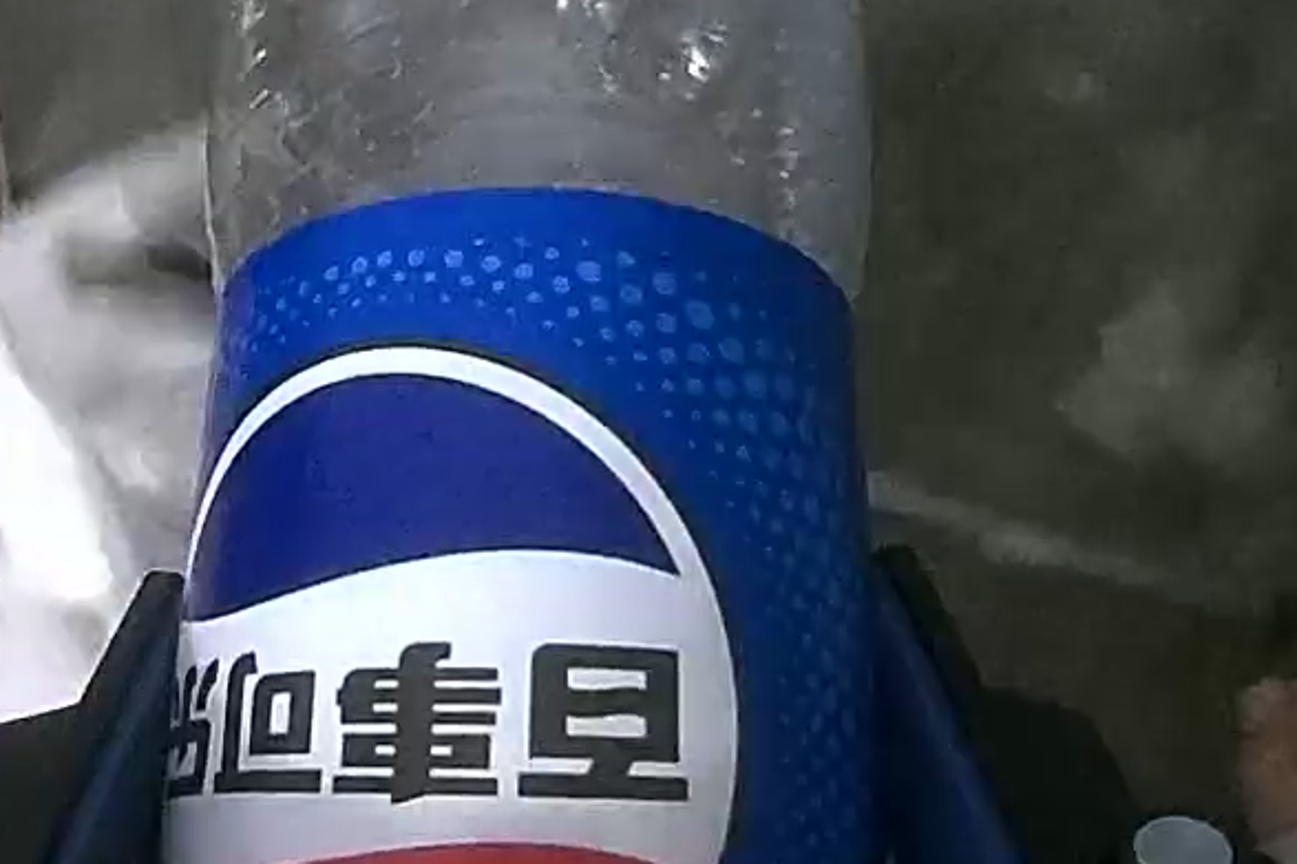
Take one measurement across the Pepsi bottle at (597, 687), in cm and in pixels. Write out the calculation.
True size ≈ 5.1 cm
Endpoints: (177, 687), (865, 687)
Apparent size = 865 - 177 = 688 px
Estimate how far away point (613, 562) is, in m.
0.088
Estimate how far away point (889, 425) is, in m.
0.647
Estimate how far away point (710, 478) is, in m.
0.092
